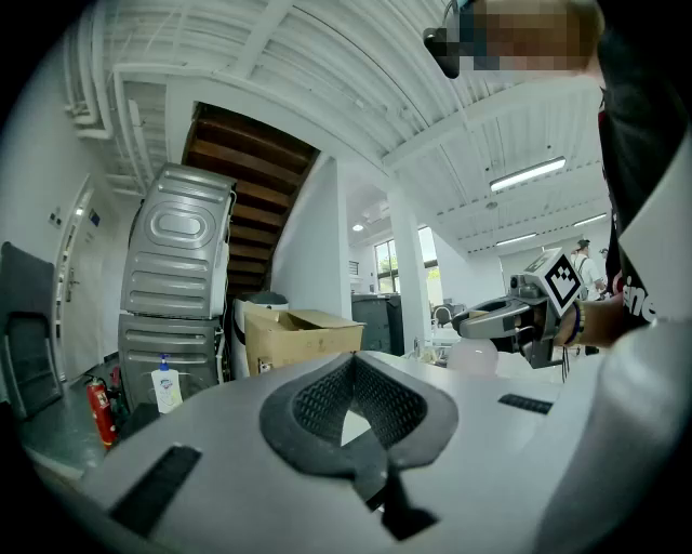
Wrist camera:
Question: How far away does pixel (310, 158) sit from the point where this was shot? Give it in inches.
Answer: 59.2 in

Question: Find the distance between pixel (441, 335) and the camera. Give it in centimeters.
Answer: 160.5 cm

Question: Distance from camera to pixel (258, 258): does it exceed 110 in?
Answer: no

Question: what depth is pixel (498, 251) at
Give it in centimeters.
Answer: 485.4 cm

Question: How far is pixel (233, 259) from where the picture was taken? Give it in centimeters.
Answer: 203.5 cm

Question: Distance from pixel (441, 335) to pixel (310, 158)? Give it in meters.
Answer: 2.395 m

